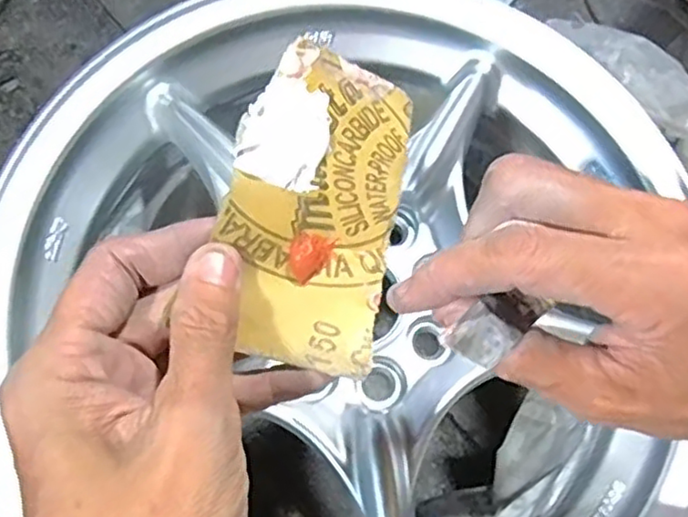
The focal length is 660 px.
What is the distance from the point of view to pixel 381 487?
1.106ft

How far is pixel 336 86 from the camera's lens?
24.3 cm

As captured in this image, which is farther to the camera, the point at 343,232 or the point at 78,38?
the point at 78,38

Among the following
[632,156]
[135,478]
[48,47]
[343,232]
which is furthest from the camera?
[48,47]

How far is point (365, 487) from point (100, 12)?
2.250 ft

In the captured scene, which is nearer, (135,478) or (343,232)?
(135,478)

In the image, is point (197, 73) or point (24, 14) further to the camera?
point (24, 14)

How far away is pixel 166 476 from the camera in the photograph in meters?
0.17

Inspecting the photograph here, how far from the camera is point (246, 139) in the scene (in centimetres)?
22.3

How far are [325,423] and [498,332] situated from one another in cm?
17.4

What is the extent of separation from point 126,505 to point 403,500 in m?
0.20

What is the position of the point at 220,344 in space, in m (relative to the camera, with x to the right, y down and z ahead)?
(-0.038, 0.026, 0.204)

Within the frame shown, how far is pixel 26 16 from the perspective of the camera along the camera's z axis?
787 millimetres

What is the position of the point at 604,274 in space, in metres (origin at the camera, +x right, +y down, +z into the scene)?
(0.078, 0.005, 0.199)

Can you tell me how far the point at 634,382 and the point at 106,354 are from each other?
16.9 centimetres

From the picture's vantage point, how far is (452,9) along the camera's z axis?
42.2 cm

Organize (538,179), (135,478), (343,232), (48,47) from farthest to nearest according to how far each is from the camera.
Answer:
(48,47) > (343,232) > (538,179) > (135,478)

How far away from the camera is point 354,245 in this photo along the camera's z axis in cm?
24.6

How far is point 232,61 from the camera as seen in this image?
43.6 cm

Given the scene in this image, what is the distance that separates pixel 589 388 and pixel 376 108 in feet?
0.41

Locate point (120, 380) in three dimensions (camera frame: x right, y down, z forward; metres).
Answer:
(-0.068, 0.037, 0.202)

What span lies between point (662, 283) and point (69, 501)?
0.575 ft

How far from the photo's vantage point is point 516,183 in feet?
0.70
